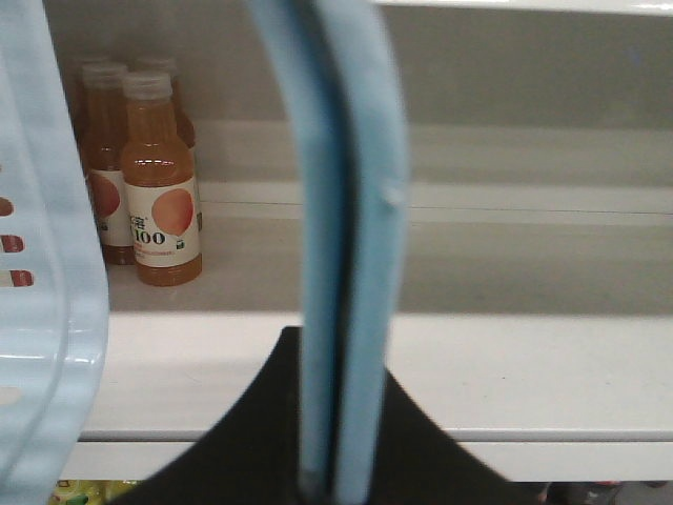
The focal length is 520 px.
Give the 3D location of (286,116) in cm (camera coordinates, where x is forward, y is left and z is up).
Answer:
(62.6, 4.7, 14.1)

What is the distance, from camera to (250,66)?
595 mm

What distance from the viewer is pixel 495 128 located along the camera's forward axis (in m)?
0.643

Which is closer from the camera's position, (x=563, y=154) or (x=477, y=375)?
(x=477, y=375)

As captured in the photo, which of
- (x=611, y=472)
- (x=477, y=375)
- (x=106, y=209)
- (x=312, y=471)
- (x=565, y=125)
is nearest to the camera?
(x=312, y=471)

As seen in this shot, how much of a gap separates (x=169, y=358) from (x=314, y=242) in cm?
41.3

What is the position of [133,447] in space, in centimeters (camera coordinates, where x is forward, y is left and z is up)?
(37.1, 13.6, -15.1)

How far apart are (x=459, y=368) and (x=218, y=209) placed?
0.374 metres

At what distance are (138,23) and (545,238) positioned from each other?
0.544m

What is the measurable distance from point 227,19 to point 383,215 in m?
0.570

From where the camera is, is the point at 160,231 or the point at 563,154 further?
the point at 563,154

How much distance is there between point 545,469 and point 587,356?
132mm

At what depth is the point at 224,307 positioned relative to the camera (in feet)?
1.665

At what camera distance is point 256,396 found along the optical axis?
8.3 cm

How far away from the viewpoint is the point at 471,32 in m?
0.588

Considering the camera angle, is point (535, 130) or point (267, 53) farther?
point (535, 130)

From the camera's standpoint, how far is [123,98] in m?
0.496

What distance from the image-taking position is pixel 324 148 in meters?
0.064

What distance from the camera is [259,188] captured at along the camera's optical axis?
669 mm

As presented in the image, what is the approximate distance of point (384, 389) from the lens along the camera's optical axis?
0.085 meters

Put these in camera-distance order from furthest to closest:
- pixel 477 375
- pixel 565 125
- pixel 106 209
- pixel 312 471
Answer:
pixel 565 125
pixel 106 209
pixel 477 375
pixel 312 471

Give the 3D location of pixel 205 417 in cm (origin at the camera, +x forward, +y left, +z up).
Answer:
(39.2, 9.0, -13.8)

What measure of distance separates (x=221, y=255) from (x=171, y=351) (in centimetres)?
16.6
